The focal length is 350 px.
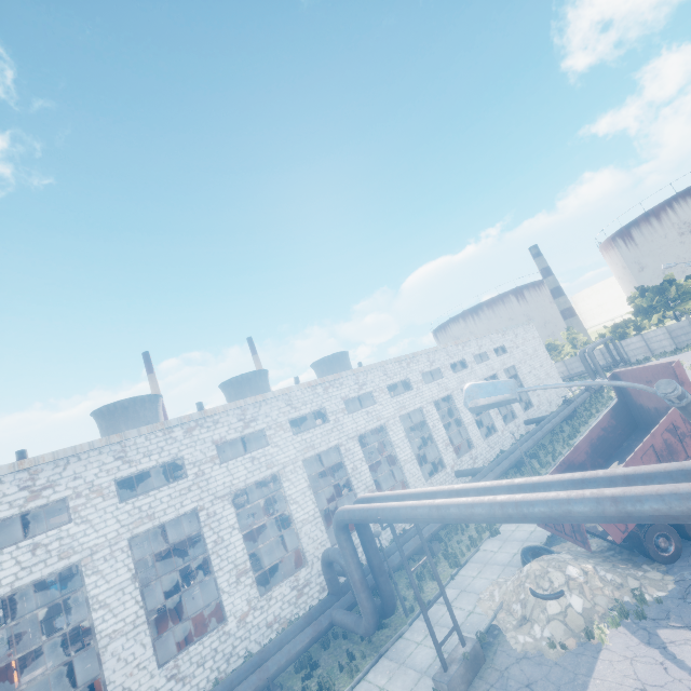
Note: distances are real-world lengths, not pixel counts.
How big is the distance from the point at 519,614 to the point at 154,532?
2982 centimetres

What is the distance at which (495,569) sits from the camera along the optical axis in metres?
14.9

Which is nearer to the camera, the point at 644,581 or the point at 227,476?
the point at 644,581

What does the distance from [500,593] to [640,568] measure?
471 cm

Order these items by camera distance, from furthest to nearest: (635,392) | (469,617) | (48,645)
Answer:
(48,645) → (635,392) → (469,617)

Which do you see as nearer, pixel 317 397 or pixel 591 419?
pixel 317 397

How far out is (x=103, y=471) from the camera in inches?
595

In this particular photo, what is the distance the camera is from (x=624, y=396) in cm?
1545

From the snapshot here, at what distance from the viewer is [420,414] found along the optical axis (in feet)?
96.2

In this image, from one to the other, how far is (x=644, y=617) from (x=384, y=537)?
14.1 m

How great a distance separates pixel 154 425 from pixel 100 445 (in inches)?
87.0

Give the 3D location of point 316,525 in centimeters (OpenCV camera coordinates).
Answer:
(-163, 1021, 1962)

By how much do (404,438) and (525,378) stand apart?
22.2 meters

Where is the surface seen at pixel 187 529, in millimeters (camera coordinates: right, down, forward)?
(-21789, 25359, 47594)

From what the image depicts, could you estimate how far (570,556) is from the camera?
41.8 ft

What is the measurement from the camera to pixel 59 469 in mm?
14320

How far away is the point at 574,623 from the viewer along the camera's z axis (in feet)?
34.2

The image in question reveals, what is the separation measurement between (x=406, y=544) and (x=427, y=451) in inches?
586

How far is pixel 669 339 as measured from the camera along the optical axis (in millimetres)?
50406

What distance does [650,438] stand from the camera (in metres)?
12.1

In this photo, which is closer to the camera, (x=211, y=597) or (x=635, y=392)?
(x=635, y=392)

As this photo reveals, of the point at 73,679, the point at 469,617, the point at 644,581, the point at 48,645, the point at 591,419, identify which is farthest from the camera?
the point at 591,419

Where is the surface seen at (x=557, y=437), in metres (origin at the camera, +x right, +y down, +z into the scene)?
(18.19, 7.92, 29.62)
